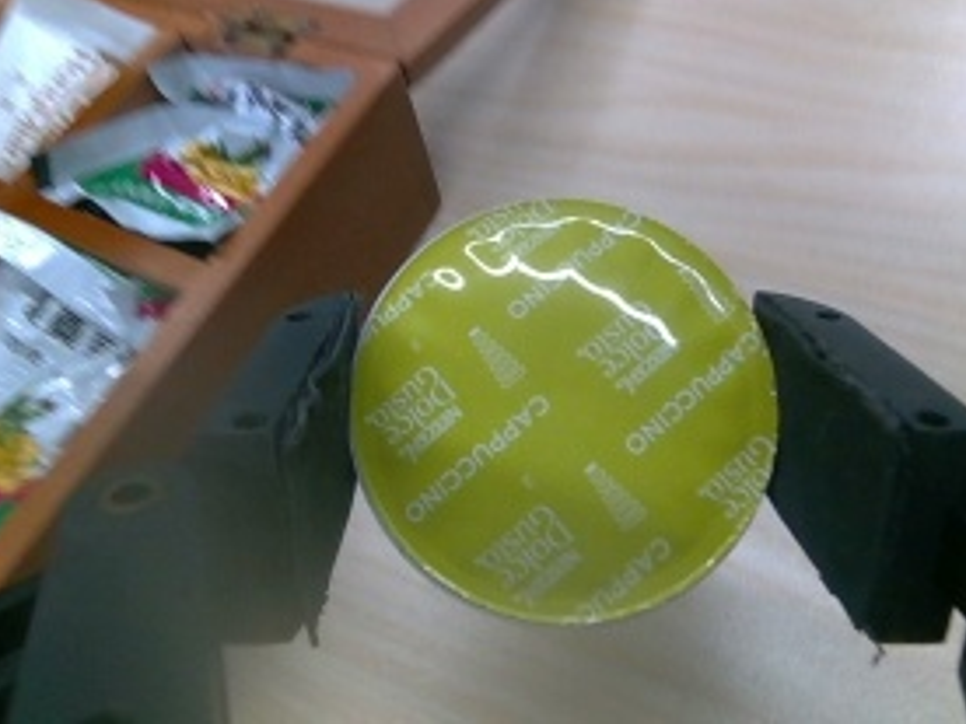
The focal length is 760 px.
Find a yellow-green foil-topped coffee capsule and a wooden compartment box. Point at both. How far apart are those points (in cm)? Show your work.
Yellow-green foil-topped coffee capsule: at (565, 407), depth ~ 8.1 cm
Wooden compartment box: at (337, 225), depth ~ 17.3 cm
Offset across the image ~ 5.1 cm
Depth offset = 17.3 - 8.1 = 9.2 cm
Total distance = sqrt(offset across the image**2 + depth offset**2) = sqrt(5.1**2 + 9.2**2) = 10.5 cm
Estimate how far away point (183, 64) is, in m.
0.194
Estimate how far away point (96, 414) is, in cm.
13.5
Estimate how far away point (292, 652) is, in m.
0.158
